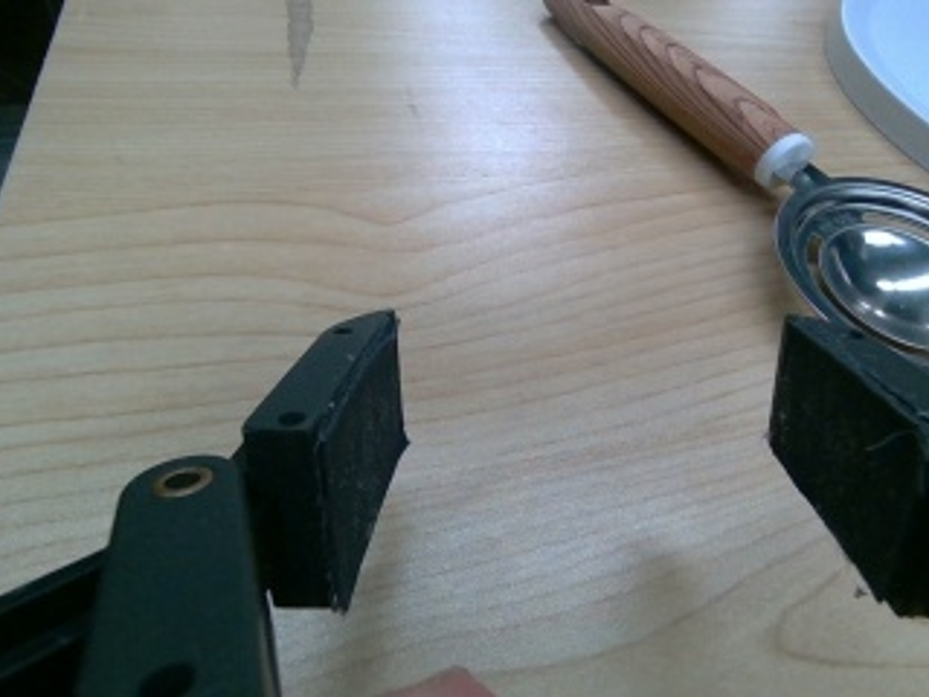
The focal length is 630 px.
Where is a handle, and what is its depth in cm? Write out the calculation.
Pixel: (695, 94)
Edges: (655, 107), (697, 55)
Size in pixels = sqrt((697 - 655)^2 + (107 - 55)^2) = 67 px
True size ≈ 2.0 cm
Depth = focal length * true size / size in pixels = 630 * 2.0 / 67 = 18.8 cm
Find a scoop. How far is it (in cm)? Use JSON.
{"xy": [907, 271], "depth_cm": 16.4}
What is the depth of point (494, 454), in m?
0.128
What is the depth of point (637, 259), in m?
0.168
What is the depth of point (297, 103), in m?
0.190
